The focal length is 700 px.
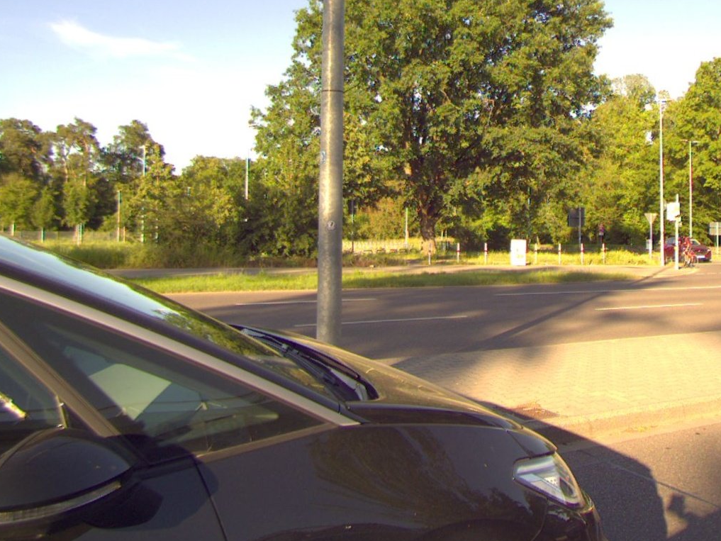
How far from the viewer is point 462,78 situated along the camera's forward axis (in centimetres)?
3759

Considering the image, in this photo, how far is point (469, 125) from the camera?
3979 cm

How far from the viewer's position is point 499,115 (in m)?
45.2

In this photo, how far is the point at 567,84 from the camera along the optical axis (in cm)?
3591

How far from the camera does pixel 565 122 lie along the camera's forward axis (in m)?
37.0

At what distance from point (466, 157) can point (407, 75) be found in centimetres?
1551

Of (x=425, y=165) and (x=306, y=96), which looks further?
(x=425, y=165)

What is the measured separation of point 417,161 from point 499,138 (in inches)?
328

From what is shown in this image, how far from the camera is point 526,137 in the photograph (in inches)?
1458

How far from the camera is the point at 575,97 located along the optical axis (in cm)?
3805

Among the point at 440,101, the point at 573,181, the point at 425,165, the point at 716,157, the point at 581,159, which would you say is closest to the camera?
the point at 440,101

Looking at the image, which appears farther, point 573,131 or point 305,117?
point 305,117

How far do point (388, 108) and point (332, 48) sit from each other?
31191 millimetres

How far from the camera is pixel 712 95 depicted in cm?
7504

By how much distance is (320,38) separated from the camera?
17.2 feet

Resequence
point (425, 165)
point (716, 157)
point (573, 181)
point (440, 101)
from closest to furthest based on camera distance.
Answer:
1. point (440, 101)
2. point (573, 181)
3. point (425, 165)
4. point (716, 157)

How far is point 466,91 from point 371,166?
8.80 metres

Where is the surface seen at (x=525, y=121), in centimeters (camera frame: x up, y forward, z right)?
(808, 3830, 935)

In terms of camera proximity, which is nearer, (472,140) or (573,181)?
(573,181)

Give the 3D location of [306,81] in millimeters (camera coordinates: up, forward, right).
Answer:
(11380, 43569, -3333)

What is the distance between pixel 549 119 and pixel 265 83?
18911mm

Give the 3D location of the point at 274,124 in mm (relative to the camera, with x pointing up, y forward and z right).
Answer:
(7815, 38908, -4711)

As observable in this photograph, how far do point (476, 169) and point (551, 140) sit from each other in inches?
252
